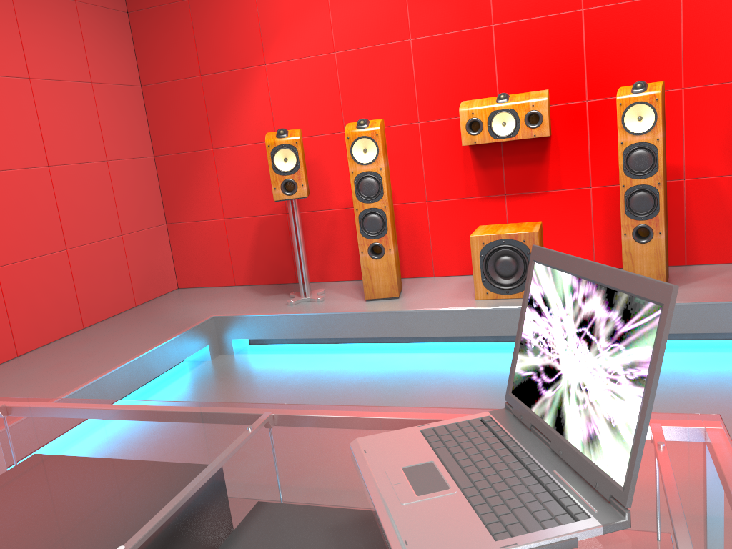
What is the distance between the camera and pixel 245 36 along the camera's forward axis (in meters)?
4.21

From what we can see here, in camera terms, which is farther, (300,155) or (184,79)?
(184,79)

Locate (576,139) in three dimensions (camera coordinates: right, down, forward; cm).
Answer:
(123, -79, 372)

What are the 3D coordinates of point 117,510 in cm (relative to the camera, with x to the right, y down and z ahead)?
(-36, 34, 92)

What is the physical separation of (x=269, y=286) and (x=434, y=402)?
2.03 metres

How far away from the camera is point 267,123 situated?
431 centimetres

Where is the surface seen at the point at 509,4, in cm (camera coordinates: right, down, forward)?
(83, -156, 367)

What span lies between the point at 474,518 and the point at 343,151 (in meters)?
3.61

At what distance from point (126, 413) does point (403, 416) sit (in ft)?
1.89

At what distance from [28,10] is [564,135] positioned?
3.19 m

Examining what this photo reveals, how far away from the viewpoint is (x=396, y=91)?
399 cm

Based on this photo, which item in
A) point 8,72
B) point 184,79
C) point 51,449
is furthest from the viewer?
point 184,79

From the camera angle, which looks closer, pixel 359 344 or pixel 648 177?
pixel 648 177

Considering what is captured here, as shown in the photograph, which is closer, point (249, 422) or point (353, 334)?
point (249, 422)

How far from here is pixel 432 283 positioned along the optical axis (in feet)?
13.2

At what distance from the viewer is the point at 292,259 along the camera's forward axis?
4.48m

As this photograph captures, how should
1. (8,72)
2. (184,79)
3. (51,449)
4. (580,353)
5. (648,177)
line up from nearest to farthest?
(580,353) → (51,449) → (648,177) → (8,72) → (184,79)

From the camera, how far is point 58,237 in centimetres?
377

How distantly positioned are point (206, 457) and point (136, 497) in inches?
5.2

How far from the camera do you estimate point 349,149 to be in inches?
141

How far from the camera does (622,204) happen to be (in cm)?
325

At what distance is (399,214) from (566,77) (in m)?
1.29

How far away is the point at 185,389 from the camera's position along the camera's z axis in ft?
11.1
